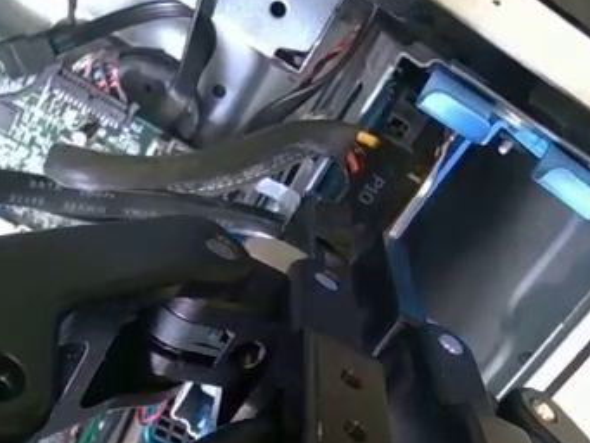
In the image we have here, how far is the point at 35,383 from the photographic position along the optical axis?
70 millimetres

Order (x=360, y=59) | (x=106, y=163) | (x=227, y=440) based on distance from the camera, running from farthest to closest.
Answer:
1. (x=360, y=59)
2. (x=106, y=163)
3. (x=227, y=440)

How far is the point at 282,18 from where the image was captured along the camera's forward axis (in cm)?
19.9

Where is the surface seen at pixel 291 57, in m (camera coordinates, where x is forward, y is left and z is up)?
(0.204, 0.001, 0.047)

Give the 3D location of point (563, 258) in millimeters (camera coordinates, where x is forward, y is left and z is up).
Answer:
(184, -74, -10)

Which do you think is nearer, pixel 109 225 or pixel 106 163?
pixel 109 225

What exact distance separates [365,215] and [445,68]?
3.6cm

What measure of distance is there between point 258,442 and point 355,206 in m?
0.079

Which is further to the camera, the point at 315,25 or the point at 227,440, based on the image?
the point at 315,25

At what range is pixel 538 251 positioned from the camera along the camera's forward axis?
0.646 ft

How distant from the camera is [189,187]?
132 millimetres

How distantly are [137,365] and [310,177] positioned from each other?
75 mm

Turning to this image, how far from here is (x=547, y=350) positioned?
16.1 centimetres

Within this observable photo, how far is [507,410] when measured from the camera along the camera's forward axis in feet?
0.367

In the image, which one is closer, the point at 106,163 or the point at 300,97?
the point at 106,163

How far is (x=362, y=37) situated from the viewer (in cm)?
20.0

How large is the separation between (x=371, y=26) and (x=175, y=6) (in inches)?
3.93

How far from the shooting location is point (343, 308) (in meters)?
0.109

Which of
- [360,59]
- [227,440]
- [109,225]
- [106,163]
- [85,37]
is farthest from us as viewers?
[85,37]

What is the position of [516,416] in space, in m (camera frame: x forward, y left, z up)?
(0.110, -0.037, -0.032)

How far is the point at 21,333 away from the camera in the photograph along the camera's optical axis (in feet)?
0.245

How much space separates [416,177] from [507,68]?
3.1 centimetres
